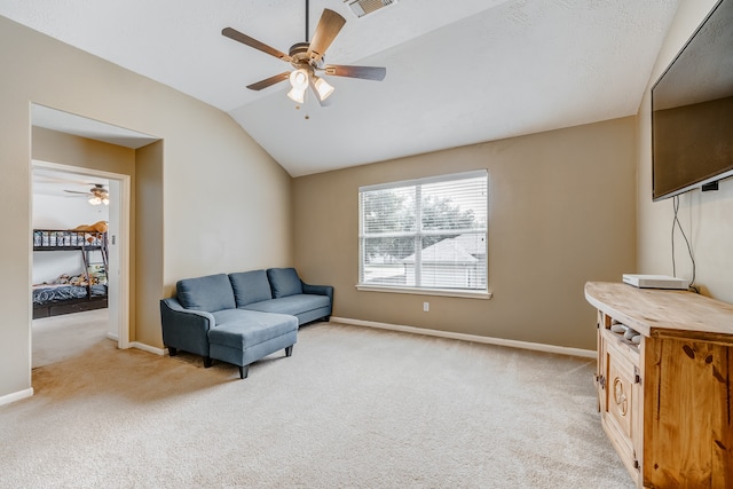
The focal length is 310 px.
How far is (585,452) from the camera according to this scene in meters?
1.83

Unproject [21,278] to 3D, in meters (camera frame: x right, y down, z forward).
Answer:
(-2.90, 0.29, 2.62)

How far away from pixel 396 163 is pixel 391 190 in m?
0.41

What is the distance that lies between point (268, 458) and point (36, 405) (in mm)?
2121

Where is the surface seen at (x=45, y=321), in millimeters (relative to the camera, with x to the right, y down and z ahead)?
(-5331, 1273, 5160)

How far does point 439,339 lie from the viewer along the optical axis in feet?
13.3

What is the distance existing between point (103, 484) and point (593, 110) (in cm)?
477

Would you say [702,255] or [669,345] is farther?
[702,255]

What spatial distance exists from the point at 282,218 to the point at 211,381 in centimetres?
304

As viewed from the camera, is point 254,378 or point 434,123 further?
point 434,123

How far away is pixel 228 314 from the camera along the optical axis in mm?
3607

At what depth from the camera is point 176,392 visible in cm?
265

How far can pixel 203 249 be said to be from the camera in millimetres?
4047

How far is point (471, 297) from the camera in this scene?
13.0 ft

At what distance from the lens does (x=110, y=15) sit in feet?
8.37

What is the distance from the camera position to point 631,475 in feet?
5.00

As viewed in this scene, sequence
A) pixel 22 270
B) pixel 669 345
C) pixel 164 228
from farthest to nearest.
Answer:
pixel 164 228, pixel 22 270, pixel 669 345

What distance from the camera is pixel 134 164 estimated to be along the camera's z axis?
392 cm

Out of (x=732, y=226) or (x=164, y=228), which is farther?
(x=164, y=228)

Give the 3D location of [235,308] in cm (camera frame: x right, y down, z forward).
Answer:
(-170, 83, 403)

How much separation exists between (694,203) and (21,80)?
16.7ft

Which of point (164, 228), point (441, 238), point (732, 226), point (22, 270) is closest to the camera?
point (732, 226)

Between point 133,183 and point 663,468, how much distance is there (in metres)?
5.19
